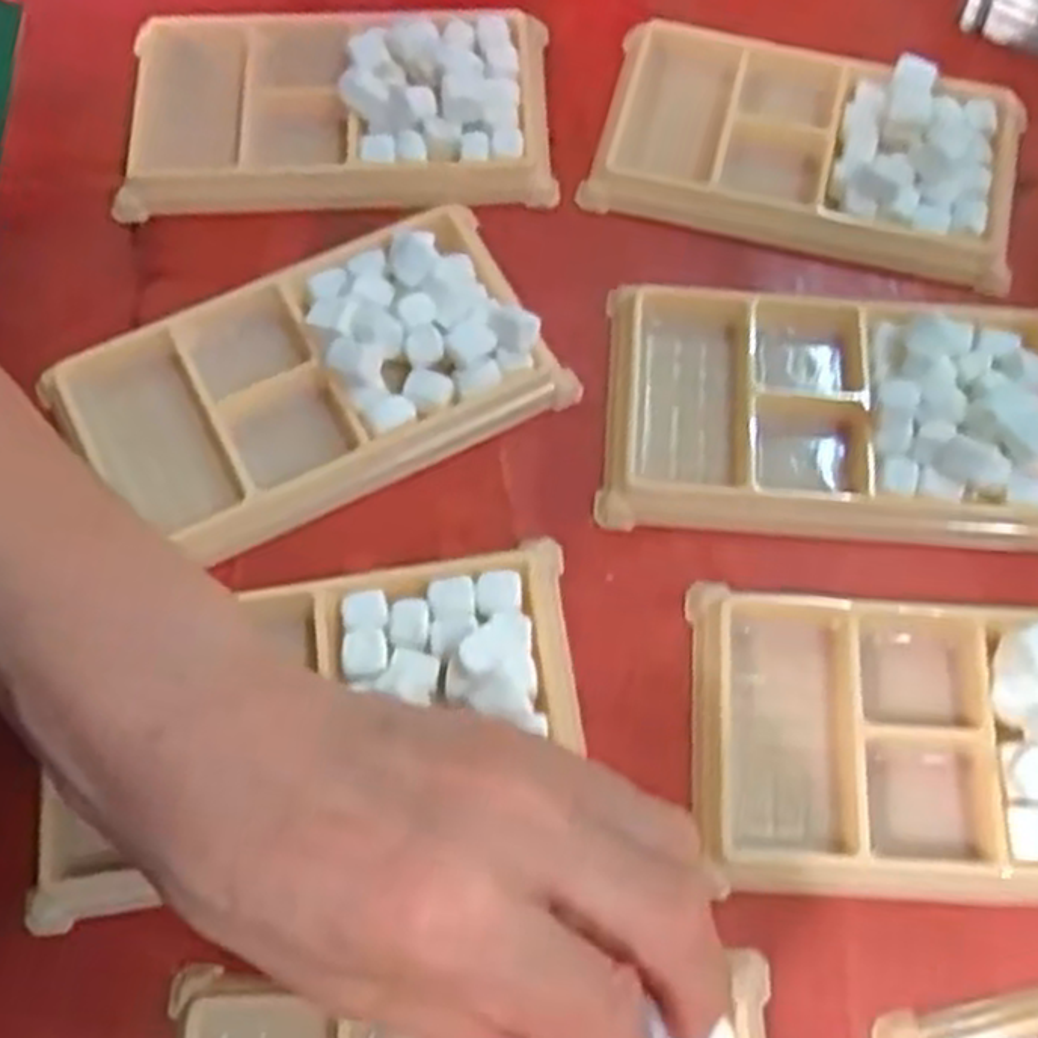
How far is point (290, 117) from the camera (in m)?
0.356
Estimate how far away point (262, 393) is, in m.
0.311
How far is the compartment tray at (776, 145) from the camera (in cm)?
35.6
